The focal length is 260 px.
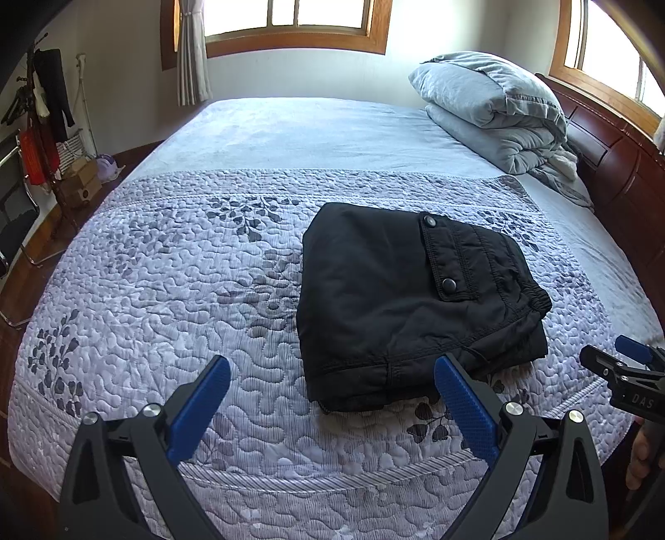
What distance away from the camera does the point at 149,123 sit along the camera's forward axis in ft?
4.437

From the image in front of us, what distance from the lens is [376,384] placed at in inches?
7.62

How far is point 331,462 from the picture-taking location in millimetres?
208

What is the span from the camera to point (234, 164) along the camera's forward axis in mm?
615

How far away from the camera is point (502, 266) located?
28.3 centimetres

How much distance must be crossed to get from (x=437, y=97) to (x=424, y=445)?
1.297 m

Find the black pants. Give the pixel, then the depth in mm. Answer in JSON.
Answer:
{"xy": [407, 299], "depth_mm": 259}

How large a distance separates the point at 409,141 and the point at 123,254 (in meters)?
0.943

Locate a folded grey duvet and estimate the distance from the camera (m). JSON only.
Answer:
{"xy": [494, 108], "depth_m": 0.636}

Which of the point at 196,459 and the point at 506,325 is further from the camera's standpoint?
the point at 506,325

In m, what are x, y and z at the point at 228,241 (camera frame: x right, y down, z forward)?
(-0.174, -0.068, 0.403)

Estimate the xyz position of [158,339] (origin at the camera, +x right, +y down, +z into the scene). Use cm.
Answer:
(-22.3, 7.4, 26.6)

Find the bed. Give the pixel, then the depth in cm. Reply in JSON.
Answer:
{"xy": [145, 290], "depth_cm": 31.1}

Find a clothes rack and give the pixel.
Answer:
(31,90)

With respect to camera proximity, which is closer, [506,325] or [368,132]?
[506,325]

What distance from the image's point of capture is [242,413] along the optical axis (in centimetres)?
22.7

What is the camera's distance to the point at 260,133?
773 millimetres

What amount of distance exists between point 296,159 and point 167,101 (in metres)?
1.674

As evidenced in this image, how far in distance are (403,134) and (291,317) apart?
0.895 m

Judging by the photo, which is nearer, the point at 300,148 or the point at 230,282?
the point at 230,282

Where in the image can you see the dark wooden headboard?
(623,187)

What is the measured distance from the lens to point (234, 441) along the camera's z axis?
20.7 cm
